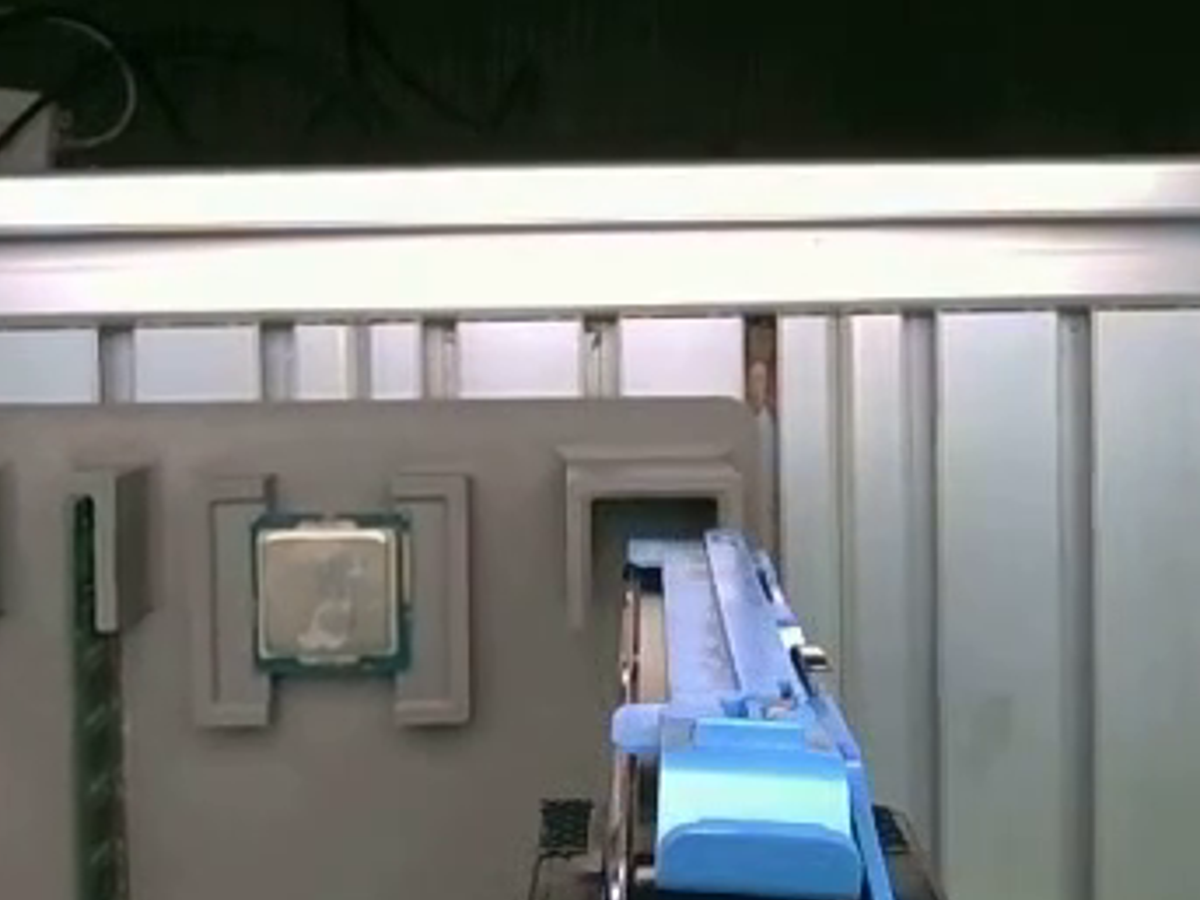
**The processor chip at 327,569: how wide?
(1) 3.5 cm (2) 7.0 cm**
1

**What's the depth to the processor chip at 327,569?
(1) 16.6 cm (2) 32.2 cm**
2

